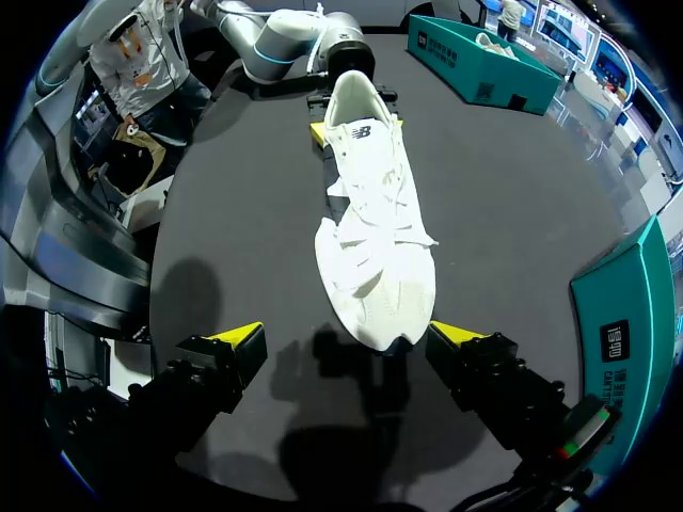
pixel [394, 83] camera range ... 397 millimetres
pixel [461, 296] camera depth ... 219 millimetres
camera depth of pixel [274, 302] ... 231 millimetres
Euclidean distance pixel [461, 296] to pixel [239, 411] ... 279 millimetres
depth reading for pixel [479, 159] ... 295 millimetres
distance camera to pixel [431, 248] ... 244 millimetres
